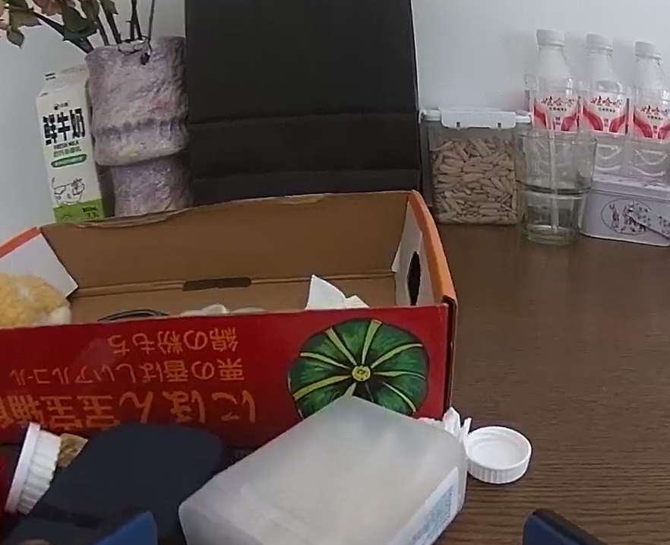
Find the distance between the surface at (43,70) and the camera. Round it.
roughly 74 centimeters

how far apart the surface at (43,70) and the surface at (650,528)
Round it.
roughly 90 centimeters

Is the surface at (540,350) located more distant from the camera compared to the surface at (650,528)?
yep

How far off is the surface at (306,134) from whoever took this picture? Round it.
roughly 60 centimeters

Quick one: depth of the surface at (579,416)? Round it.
roughly 26 centimeters

